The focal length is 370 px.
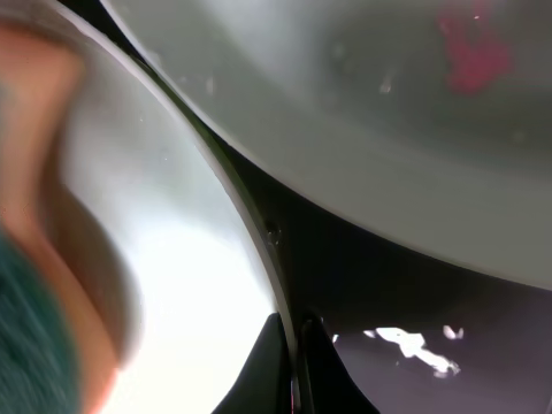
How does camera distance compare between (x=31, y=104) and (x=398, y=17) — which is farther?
(x=31, y=104)

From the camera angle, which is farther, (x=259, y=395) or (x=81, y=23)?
(x=81, y=23)

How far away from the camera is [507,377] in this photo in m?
0.09

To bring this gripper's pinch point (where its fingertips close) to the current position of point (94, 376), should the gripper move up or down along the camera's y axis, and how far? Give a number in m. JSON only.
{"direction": "down", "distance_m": 0.023}

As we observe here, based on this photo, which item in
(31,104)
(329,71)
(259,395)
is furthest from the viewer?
(31,104)

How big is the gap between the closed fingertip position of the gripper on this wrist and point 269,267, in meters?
0.02

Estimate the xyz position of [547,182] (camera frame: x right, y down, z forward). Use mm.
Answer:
(55, -5, 74)

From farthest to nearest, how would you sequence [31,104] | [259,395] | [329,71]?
[31,104] → [329,71] → [259,395]

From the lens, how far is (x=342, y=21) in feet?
0.25

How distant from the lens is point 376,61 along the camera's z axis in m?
0.08

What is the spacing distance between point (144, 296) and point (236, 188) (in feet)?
0.16

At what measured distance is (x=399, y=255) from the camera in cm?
9.0

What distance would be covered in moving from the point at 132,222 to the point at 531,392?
0.372 feet

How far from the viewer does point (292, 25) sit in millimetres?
80

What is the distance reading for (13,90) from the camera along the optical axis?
10.2cm

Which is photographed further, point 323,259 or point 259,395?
point 323,259

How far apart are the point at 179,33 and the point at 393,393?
109 mm

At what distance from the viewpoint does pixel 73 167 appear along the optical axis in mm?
109

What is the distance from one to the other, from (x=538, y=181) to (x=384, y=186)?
31mm

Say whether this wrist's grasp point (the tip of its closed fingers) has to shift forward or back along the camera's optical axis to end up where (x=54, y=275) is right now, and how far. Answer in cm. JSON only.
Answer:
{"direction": "forward", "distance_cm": 2.4}

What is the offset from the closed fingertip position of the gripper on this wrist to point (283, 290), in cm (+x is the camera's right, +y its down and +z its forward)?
(0.0, -1.3, 0.3)

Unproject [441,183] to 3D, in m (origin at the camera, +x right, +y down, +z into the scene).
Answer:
(0.036, -0.005, 0.081)

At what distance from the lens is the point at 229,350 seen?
10.9cm

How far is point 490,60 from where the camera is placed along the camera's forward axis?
7.0cm

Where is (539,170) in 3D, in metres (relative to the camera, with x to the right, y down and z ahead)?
(0.054, -0.007, 0.074)

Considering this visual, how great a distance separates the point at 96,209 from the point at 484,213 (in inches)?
4.07
